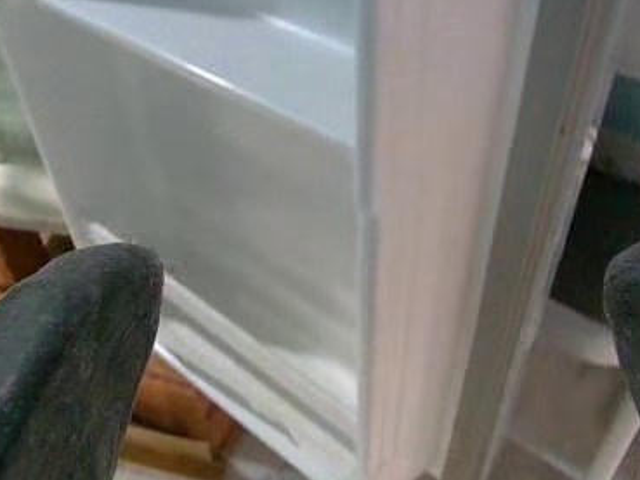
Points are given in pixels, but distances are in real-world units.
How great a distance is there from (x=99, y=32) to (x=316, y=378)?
32.3 cm

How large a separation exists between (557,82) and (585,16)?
0.030 m

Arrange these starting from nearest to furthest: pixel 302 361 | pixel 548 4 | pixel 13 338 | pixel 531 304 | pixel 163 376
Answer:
pixel 13 338 → pixel 548 4 → pixel 531 304 → pixel 302 361 → pixel 163 376

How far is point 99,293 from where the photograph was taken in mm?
80

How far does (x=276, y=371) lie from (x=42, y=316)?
0.531 meters

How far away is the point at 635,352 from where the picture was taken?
9.3 cm

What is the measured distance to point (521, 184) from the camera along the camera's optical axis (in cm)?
33.7

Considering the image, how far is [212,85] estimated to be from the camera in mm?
374

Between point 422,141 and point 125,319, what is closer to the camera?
point 125,319

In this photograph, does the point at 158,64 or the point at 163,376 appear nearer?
the point at 158,64

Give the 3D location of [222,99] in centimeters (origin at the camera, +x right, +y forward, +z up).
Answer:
(-5.4, 38.3, 7.7)

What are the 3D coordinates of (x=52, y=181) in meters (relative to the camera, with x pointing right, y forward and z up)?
(-0.227, 0.595, 0.050)

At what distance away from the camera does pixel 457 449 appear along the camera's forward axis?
51.8cm

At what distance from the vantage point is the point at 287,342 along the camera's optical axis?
0.606 metres

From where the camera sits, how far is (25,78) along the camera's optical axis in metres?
0.520

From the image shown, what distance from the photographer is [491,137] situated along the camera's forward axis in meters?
0.307

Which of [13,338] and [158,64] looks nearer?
[13,338]

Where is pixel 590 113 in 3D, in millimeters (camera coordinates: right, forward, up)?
(120, 308, 56)

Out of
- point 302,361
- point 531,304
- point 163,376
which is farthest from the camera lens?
point 163,376

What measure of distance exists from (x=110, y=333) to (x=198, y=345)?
21.20 inches

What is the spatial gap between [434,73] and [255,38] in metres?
0.158

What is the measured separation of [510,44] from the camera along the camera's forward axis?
0.274m
